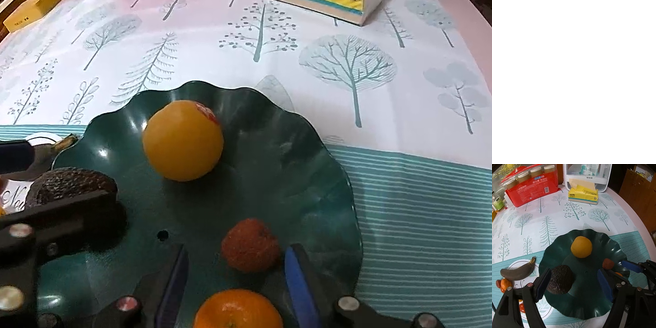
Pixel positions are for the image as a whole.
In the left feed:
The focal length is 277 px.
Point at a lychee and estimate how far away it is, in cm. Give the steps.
Position in the image: (250, 245)
Endpoints: (228, 265), (271, 233)
Apparent size = sqrt((271 - 228)^2 + (265 - 233)^2) = 54 px
True size: about 2.9 cm
Distance from the camera = focal length * true size / apparent size = 277 * 2.9 / 54 = 14.9 cm
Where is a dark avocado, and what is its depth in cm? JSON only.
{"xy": [68, 184], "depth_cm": 15.4}
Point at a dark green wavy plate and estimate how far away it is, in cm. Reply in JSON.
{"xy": [307, 184], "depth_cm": 17.0}
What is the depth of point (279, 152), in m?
0.185
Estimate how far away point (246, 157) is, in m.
0.193
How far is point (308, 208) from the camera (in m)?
0.165
